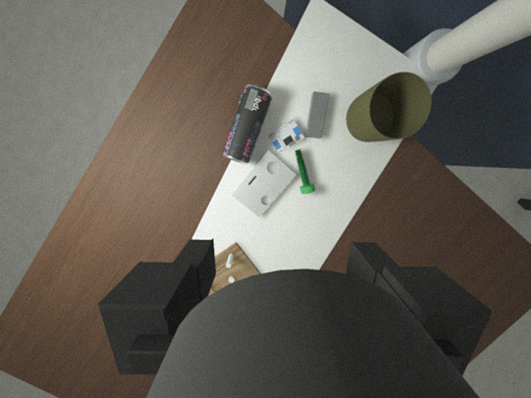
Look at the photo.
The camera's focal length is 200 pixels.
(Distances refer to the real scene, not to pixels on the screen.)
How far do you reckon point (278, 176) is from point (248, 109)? 5.4 inches
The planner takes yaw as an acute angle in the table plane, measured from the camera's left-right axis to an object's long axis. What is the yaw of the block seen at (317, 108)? 83 degrees
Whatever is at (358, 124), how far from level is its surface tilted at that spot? 89 degrees
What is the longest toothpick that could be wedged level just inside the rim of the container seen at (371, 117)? 3.8 inches
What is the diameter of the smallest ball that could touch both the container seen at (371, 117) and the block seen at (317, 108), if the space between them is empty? 1.8 inches
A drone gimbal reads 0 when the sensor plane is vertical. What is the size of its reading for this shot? 78 degrees
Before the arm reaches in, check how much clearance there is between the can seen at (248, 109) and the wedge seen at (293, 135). 0.9 inches
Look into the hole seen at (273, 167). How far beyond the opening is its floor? 0.3 inches
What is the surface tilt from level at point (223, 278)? 0 degrees
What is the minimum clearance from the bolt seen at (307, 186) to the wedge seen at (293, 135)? 0.4 inches
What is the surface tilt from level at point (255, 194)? 0 degrees
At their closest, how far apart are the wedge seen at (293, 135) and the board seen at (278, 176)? 0.3 inches
